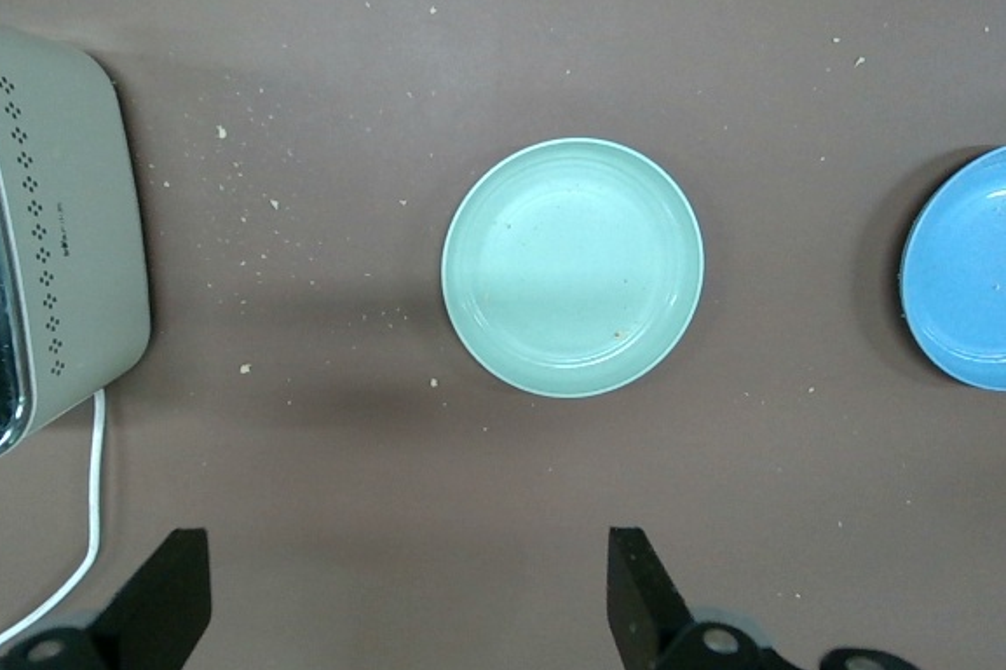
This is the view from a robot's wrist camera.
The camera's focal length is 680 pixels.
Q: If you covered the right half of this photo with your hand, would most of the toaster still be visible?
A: yes
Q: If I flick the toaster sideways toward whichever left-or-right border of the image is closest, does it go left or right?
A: left
